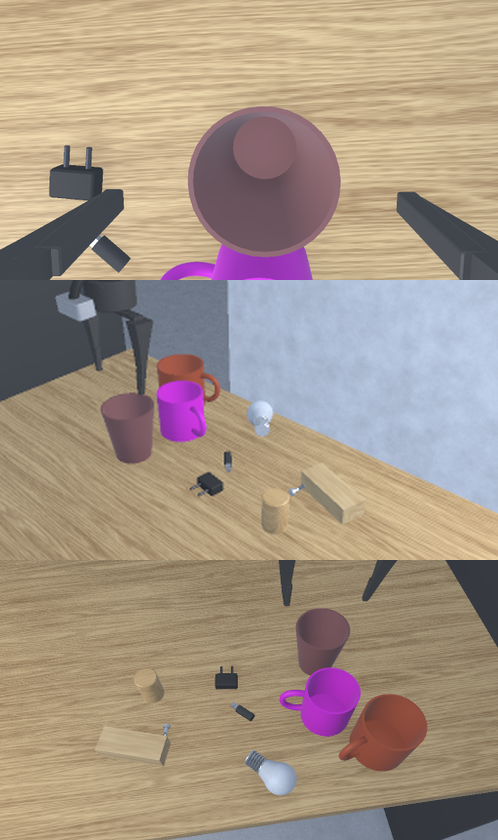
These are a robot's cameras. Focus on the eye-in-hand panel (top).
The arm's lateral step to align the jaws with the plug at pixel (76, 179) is 15.0 cm left.
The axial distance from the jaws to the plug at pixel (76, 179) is 12.4 cm.
